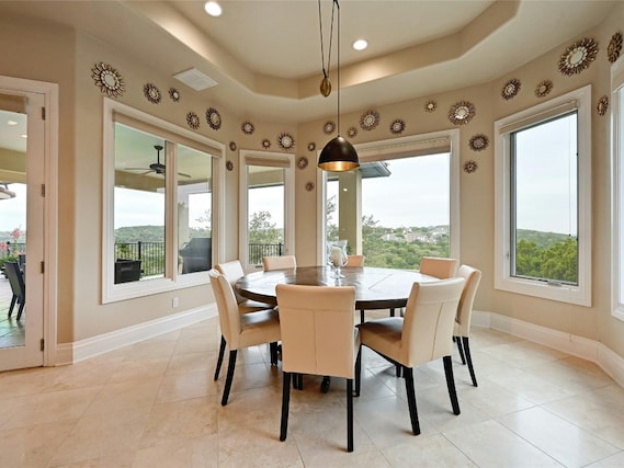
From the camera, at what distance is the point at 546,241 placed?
10.2 feet

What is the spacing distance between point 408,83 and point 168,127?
2.82 metres

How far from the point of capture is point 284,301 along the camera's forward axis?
1602 millimetres

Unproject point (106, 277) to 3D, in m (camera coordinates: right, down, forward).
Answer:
(-1.94, 0.42, 2.81)

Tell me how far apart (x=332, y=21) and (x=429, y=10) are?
0.88 m

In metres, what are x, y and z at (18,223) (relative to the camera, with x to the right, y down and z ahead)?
(-2.46, -0.09, 2.47)

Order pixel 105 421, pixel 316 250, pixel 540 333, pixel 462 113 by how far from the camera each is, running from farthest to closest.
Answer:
pixel 316 250 > pixel 462 113 > pixel 540 333 > pixel 105 421

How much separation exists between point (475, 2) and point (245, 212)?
346 cm

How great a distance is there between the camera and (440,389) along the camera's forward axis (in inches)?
85.4

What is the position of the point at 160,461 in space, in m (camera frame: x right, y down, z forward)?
(-0.75, 1.12, 1.47)

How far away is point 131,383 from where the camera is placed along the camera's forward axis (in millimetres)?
2235

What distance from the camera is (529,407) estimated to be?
77.0 inches

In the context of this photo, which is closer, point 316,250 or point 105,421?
point 105,421

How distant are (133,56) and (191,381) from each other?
3079mm

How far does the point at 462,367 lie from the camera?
250 centimetres

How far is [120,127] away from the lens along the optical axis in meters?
2.98

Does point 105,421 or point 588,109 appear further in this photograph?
point 588,109

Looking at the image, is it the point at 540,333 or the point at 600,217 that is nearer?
the point at 600,217

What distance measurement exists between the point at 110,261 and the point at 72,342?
0.74 meters

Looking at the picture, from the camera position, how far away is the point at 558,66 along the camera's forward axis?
9.52ft

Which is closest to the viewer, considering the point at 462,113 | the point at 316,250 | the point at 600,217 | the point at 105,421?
the point at 105,421

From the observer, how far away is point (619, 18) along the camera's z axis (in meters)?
2.33

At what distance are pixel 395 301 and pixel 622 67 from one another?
2443 millimetres
